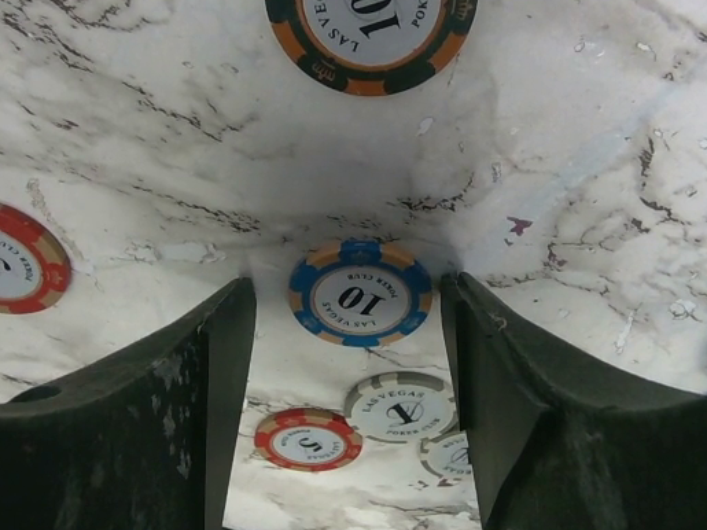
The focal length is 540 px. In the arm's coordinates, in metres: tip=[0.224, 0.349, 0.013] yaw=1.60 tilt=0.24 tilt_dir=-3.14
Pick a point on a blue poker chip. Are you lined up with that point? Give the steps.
Blue poker chip: pixel (357, 293)
Spot straight below the gripper: (353, 283)
Gap right in the image ≈ 0.001 m
Gap up in the image ≈ -0.005 m
Image right, in the arm's axes = (cos(yaw), sin(yaw)) = (cos(1.60), sin(1.60)) = (-0.029, 1.000)
Image up, in the arm's axes = (-sin(yaw), cos(yaw)) = (-1.000, -0.029)
Move = gap right · image right + gap up · image up = 0.001 · (-0.029, 1.000) + (-0.005) · (-1.000, -0.029) = (0.005, 0.001) m
New position = tip + move = (0.224, 0.349) + (0.005, 0.001) = (0.229, 0.350) m
Length of the move = √(0.005² + 0.001²) = 0.005 m
Lined up (within 0.02 m)? 0.005 < 0.02, so yes
